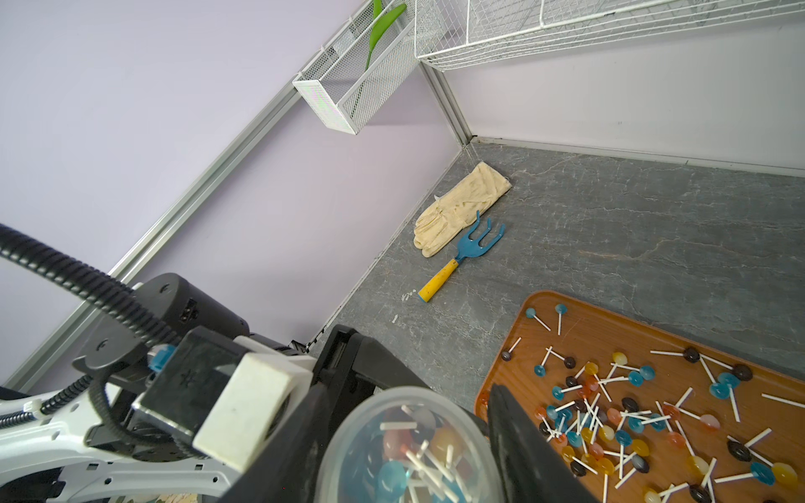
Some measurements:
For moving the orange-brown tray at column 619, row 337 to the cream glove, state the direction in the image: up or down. Up.
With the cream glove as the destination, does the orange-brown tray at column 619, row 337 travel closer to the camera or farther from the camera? Farther.
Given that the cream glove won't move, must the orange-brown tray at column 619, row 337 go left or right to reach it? Left.
